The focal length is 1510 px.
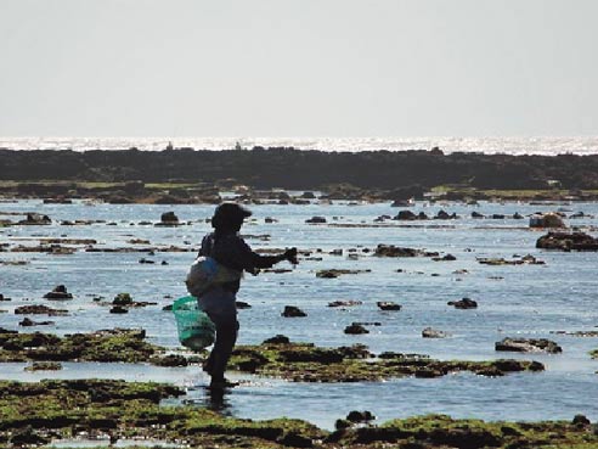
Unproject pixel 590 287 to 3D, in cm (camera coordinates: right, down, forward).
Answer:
(1266, 275, 6639)

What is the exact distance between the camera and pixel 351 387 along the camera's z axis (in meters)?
31.9

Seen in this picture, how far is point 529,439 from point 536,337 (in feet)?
66.4

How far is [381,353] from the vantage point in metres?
38.4

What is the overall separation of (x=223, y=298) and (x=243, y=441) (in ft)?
20.8

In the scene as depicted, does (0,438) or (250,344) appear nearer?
(0,438)

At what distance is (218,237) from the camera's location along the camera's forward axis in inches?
1207

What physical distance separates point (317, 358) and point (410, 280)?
33.8 meters

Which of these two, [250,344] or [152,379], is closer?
[152,379]

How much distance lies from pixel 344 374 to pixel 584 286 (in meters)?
35.3

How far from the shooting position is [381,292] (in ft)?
206

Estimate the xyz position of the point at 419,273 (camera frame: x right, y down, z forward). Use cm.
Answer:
(592, 238, 7449)

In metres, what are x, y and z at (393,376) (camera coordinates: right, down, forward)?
(2.09, 3.37, 33.68)

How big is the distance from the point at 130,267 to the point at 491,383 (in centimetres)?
4651

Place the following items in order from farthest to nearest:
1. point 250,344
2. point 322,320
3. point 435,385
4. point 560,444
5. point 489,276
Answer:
point 489,276, point 322,320, point 250,344, point 435,385, point 560,444

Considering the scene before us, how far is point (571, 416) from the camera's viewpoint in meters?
28.3

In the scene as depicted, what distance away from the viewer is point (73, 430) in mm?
25373

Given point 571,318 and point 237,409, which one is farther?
point 571,318

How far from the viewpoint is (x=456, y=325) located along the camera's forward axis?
48.4 m

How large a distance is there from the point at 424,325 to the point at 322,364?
13050 millimetres

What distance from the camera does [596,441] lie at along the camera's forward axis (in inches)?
980

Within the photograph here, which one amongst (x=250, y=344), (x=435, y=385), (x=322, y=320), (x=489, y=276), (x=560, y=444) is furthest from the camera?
(x=489, y=276)

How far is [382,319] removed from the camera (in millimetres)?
50305
